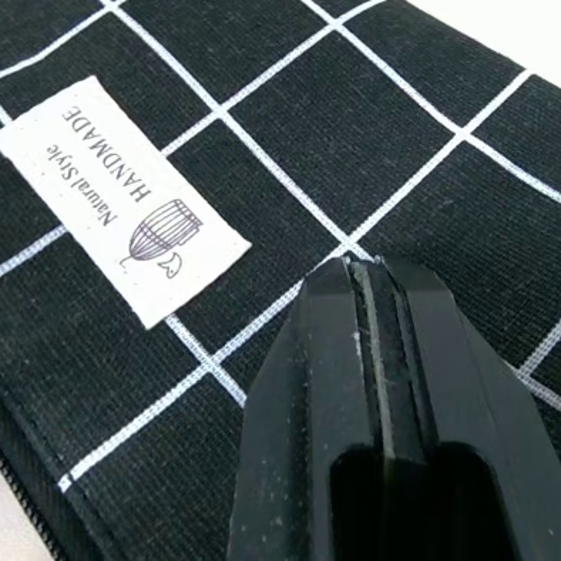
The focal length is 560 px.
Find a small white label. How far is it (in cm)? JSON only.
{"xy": [118, 200], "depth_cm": 10.9}
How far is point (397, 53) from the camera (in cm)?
12.5
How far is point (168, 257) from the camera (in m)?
0.102
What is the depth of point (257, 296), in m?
0.099
